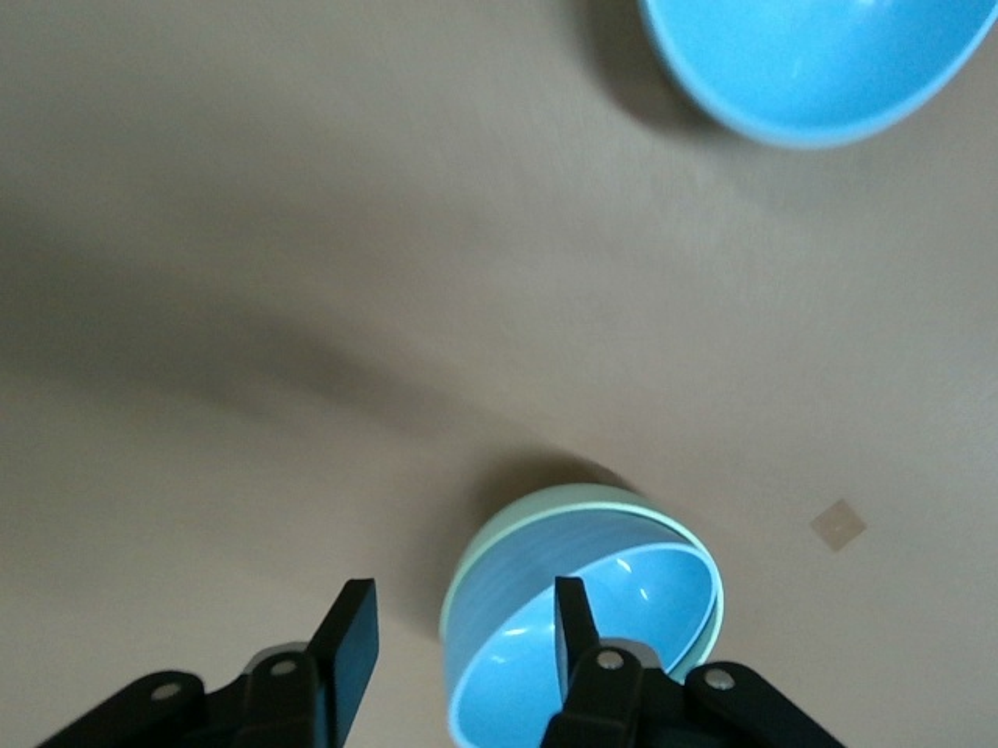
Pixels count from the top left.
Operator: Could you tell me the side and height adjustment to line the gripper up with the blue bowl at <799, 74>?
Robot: Translate 5.0 in to the right and 7.0 in up.
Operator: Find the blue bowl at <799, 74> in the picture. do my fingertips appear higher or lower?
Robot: The fingertips are lower in the picture.
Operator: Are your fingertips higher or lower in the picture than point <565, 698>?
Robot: In the picture, the fingertips appear higher than point <565, 698>.
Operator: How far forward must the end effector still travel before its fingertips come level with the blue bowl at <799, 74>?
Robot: 3.5 in in the pointing direction.
